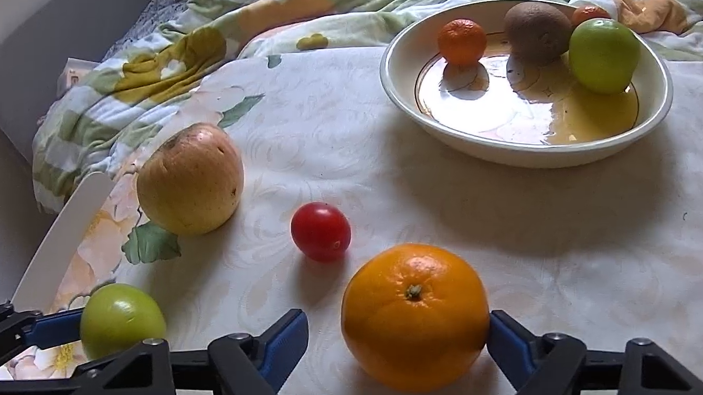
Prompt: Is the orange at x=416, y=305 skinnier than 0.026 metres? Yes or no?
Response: no

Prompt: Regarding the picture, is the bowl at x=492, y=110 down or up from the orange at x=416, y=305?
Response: up

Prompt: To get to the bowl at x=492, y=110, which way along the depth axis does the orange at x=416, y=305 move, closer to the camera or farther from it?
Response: farther

